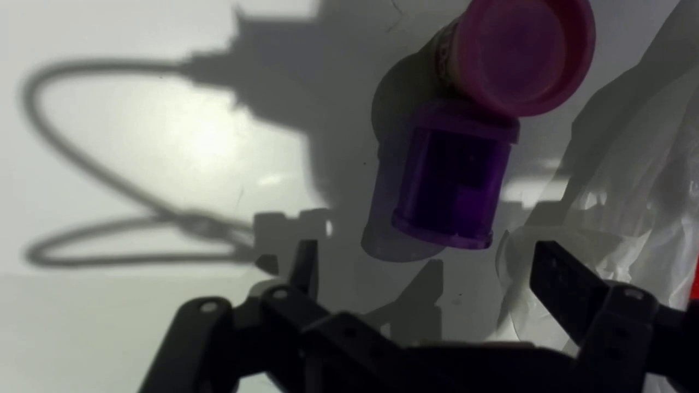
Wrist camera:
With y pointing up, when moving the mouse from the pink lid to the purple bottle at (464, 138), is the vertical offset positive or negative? negative
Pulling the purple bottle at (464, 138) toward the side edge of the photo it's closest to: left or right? right
